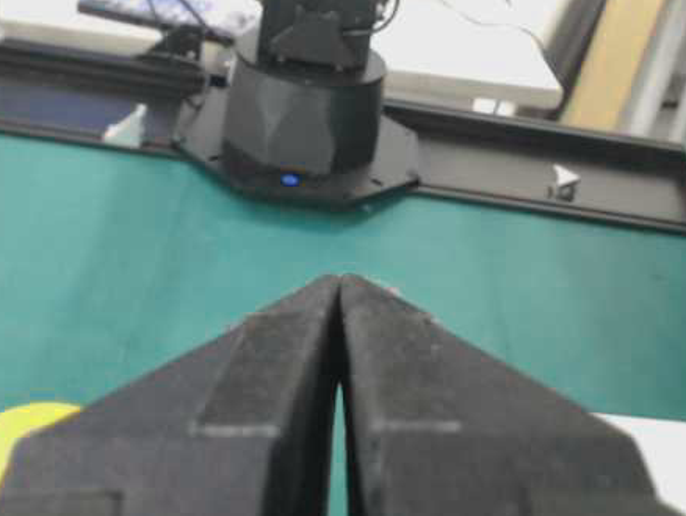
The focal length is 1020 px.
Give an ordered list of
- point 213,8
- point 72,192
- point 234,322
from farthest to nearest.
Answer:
point 213,8 → point 72,192 → point 234,322

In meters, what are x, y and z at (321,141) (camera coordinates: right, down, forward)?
(-0.015, -0.084, 0.741)

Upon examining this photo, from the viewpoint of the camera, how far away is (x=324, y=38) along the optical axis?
721 mm

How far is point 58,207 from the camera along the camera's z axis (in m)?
0.71

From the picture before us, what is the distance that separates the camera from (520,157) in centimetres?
90.5

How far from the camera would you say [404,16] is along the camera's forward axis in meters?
1.35

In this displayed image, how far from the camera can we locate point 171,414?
3.74 inches

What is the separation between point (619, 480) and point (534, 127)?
873 mm

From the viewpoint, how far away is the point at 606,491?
7.9cm

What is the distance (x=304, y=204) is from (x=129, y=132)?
0.16 meters

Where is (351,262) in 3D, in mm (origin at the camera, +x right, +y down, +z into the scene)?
(6, 3, 715)

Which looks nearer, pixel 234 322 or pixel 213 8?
pixel 234 322

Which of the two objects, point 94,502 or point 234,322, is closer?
point 94,502

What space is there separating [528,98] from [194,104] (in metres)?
0.52

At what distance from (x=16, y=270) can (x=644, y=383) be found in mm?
406

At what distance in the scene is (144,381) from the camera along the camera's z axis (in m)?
0.10

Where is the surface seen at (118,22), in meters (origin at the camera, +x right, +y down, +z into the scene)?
(-0.245, -0.257, 1.117)

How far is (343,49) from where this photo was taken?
0.73 m

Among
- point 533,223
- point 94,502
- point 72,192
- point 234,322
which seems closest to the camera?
point 94,502

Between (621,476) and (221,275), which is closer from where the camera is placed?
(621,476)

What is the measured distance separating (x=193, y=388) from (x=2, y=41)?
34.54 inches

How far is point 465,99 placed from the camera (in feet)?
4.14

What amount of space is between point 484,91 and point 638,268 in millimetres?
482
